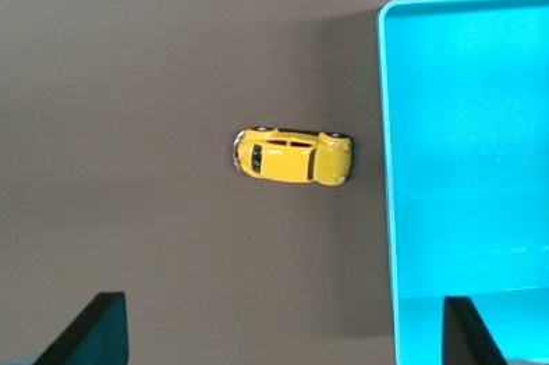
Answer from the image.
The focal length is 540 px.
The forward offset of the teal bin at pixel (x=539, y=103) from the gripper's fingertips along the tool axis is 35.2cm.
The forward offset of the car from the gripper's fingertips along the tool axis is 31.7cm.
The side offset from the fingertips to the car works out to 2.3cm left.
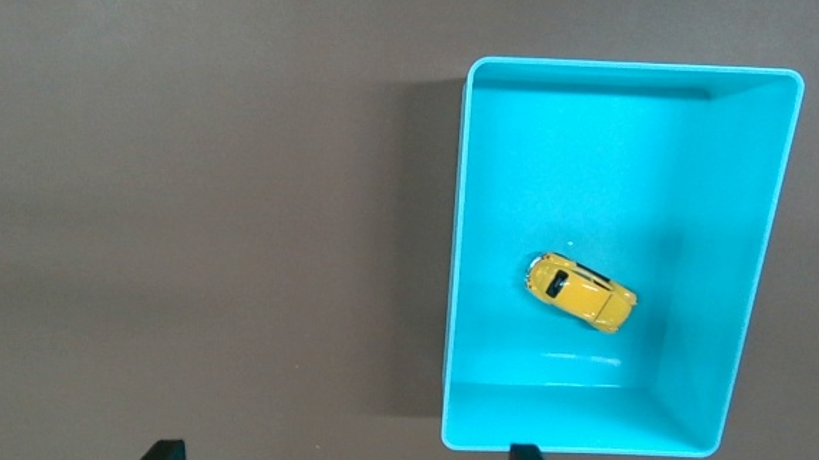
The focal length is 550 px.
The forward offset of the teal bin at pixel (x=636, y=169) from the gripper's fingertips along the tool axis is 35.3cm.
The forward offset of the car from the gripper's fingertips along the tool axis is 33.3cm.
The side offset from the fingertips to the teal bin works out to 24.2cm right.
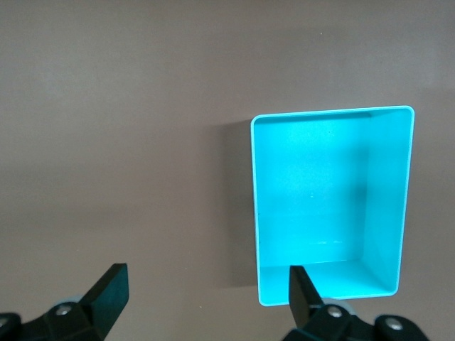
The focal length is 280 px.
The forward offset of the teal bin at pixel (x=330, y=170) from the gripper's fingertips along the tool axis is 35.7cm.
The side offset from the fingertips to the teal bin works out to 20.6cm right.
